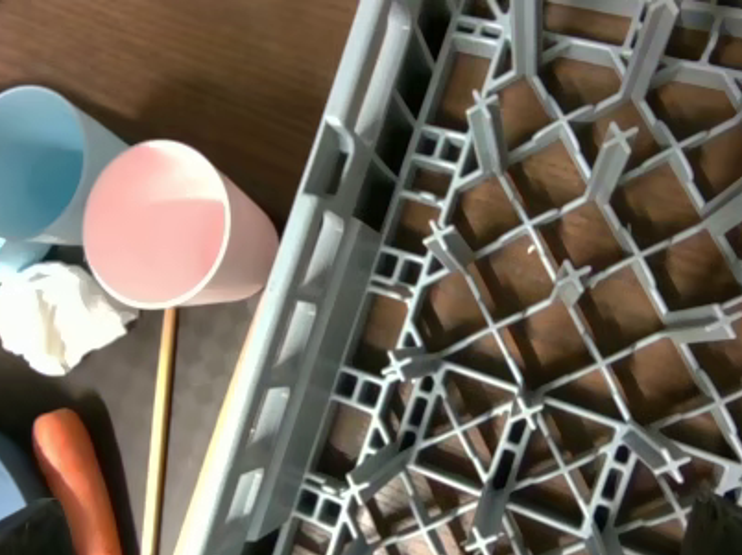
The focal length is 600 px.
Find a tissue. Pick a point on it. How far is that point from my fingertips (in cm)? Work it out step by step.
Where the fingertips would meet: at (378, 548), depth ≈ 9.5 cm
Tissue: at (56, 319), depth ≈ 34.9 cm
Forward = object depth − fingertip depth = 34.9 − 9.5 = 25.4 cm
Right of the fingertips ≈ -18.9 cm
Down from the fingertips ≈ -4.0 cm
Total distance = √(forward² + right² + down²) = √(25.4² + (-18.9)² + (-4.0)²) = 31.9 cm
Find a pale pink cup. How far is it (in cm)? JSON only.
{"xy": [178, 233], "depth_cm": 31.5}
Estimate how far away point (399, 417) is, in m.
0.318
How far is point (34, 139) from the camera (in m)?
0.319
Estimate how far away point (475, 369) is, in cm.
30.6
